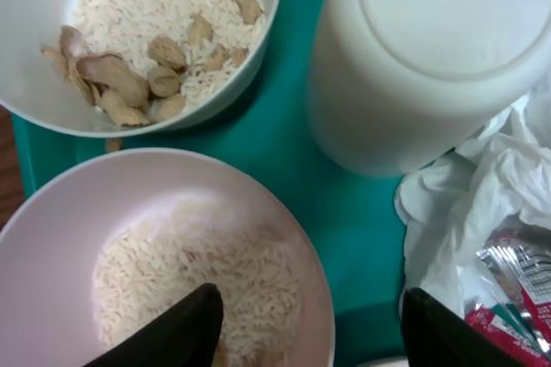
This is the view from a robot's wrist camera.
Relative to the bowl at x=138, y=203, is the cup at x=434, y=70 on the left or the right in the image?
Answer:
Right
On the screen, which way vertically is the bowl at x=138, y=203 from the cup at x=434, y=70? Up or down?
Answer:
Down
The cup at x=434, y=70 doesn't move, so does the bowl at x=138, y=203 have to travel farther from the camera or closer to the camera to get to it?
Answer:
Closer
